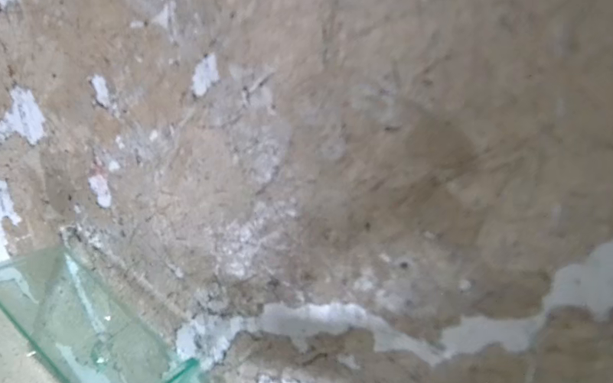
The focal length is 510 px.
does point (67, 342) sit further than 30 cm away from the lens
Answer yes or no.

no

How far off is point (551, 158) from whoever took this picture? Use cm. Tell me briefly.

About 8.7 cm.

What distance separates point (237, 55) from the camera? Use cm. Answer in a sentence.

It's roughly 10.0 cm from the lens.

distance from camera to point (567, 286)? Use cm. Tell me briefly.

Looks like 9.0 cm.

Estimate the distance between the camera and point (488, 133). Use cm. Tell me briefly.

Estimated at 8.9 cm.

What is the depth value of point (438, 95)? Use cm. Tell me briefly.

Somewhere near 9.0 cm.

please estimate depth for point (317, 358)
Use cm. Tell me briefly.

10.9 cm.

How far is point (237, 55) from point (317, 358)? Use cm. Tell me briefly.

About 6.0 cm, straight-line.

